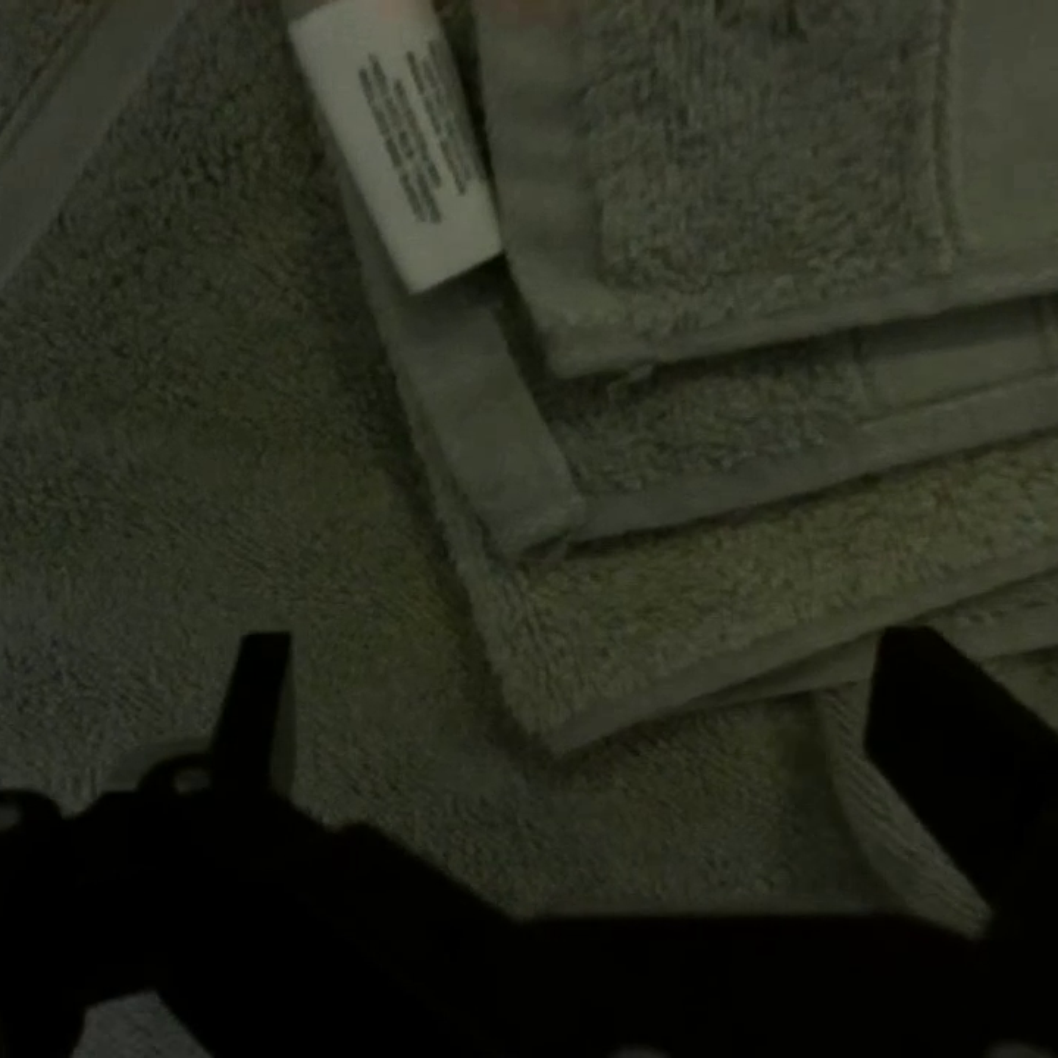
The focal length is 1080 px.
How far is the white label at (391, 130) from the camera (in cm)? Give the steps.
Real span ≈ 2.1 cm
Edges: (340, 151), (464, 103)
Span in pixels = √((464 − 340)² + (151 − 103)²) = 133 px
Depth = focal length × real span ÷ span in pixels = 1080 × 2.1 ÷ 133 = 17.1 cm
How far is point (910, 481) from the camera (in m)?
0.20
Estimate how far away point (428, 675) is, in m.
0.20
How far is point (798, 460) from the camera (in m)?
0.19
